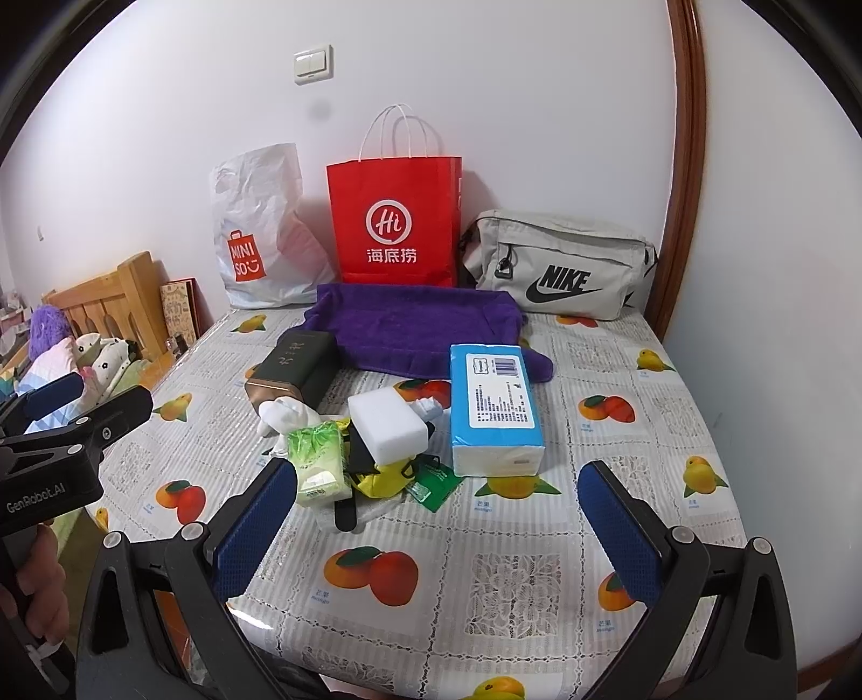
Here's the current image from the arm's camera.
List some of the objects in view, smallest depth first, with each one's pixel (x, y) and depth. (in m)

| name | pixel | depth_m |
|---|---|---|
| white sponge | [391, 431] | 0.281 |
| green tissue pack | [315, 453] | 0.288 |
| blue tissue pack | [496, 431] | 0.303 |
| green packet | [434, 481] | 0.319 |
| dark green box | [304, 364] | 0.377 |
| white plastic bag | [267, 257] | 0.525 |
| purple towel | [410, 331] | 0.540 |
| red paper bag | [396, 220] | 0.546 |

